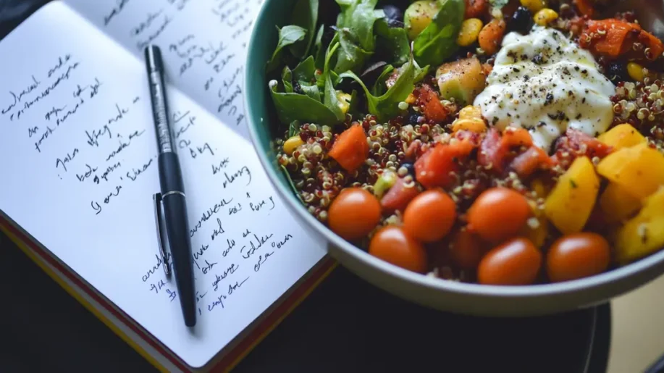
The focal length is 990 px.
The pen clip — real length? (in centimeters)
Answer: Roughly 3.9 cm.
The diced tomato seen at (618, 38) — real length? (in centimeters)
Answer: Roughly 3.9 cm.
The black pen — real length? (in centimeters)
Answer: Roughly 13.1 cm.
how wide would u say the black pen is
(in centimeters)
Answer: Roughly 1.3 cm.
